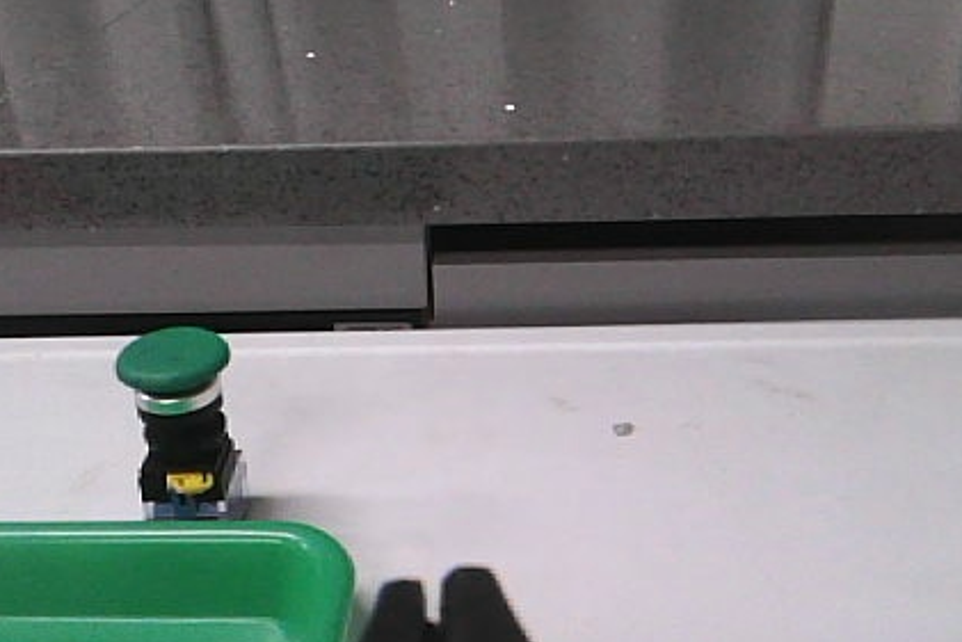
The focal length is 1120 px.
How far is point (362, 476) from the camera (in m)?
0.446
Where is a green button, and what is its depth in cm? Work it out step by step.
Location: (172, 362)
Endpoints: (117, 362), (227, 362)
Size in the image = 227 - 117 = 110 px
Real size ~ 3.6 cm
Depth = focal length * real size / size in the image = 1120 * 3.6 / 110 = 36.7 cm
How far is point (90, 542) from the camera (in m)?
0.374
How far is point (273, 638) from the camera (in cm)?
36.7
